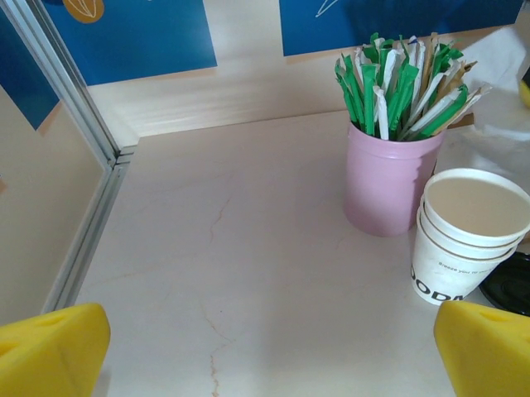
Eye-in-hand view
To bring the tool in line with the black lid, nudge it right.
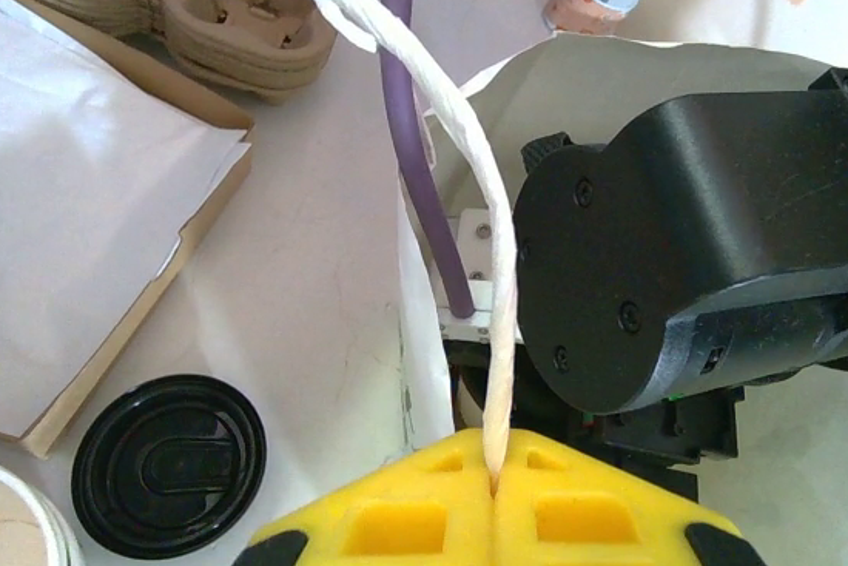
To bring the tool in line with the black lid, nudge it left.
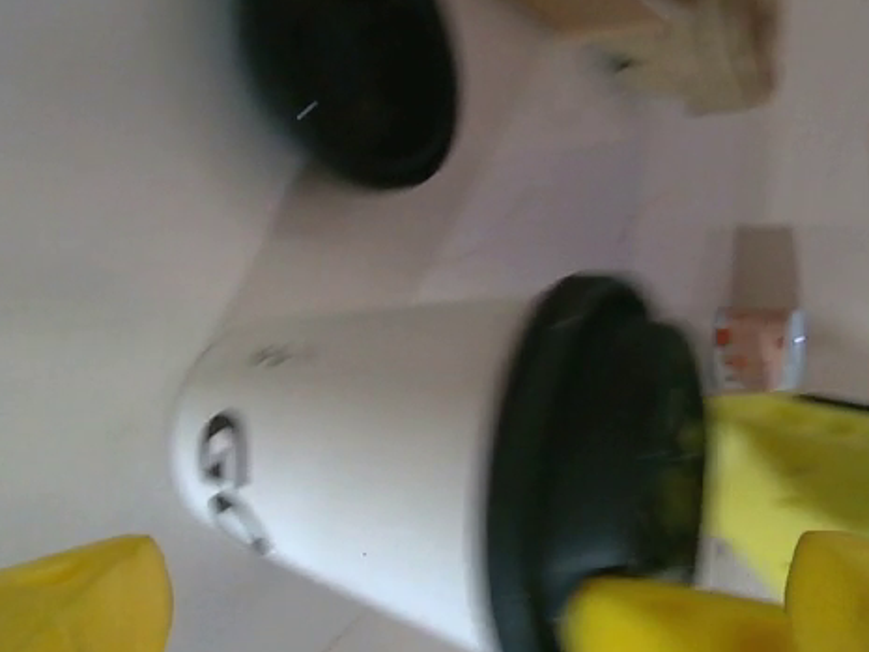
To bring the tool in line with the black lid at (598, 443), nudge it right.
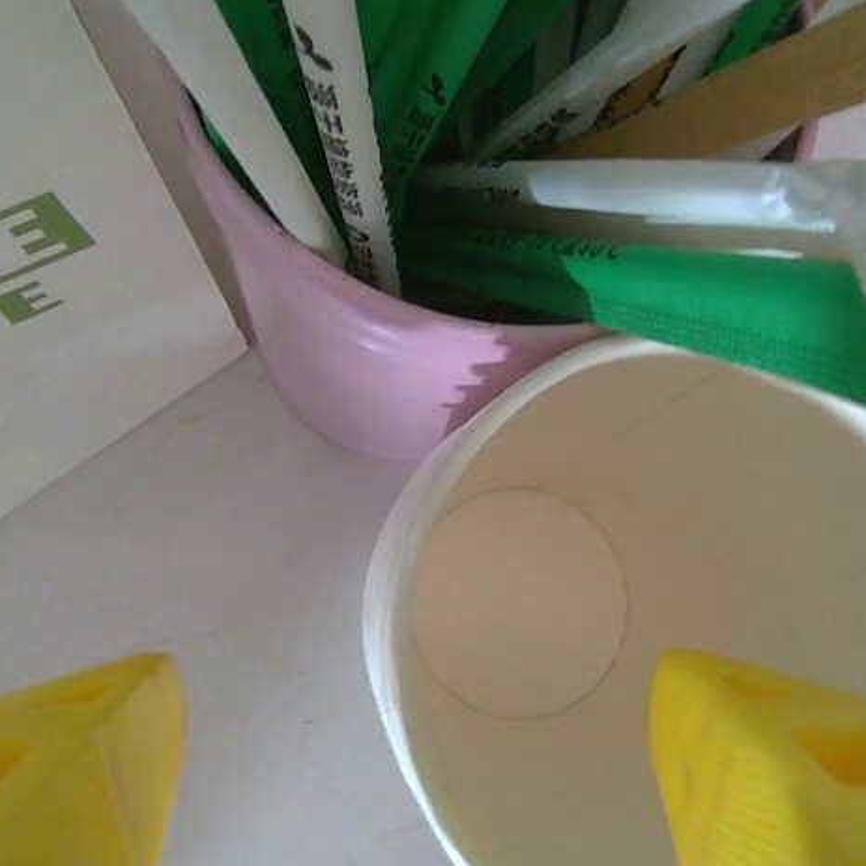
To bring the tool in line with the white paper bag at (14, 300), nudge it left.
